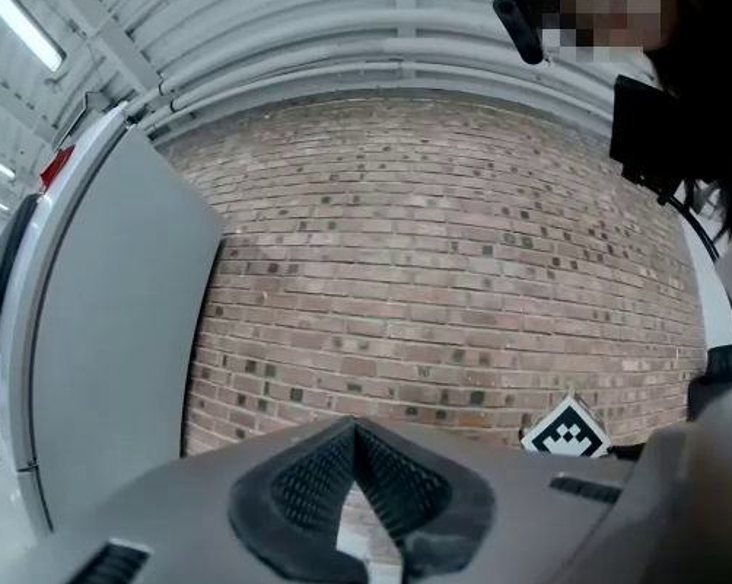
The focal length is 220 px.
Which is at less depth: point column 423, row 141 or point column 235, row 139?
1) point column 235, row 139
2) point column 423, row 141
2

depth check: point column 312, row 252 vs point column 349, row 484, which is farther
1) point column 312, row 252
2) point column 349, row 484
1

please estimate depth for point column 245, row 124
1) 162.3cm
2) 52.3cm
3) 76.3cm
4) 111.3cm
4

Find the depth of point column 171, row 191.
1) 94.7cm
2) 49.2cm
2

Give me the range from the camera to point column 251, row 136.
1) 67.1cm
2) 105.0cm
2

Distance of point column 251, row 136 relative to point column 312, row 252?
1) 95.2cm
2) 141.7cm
1

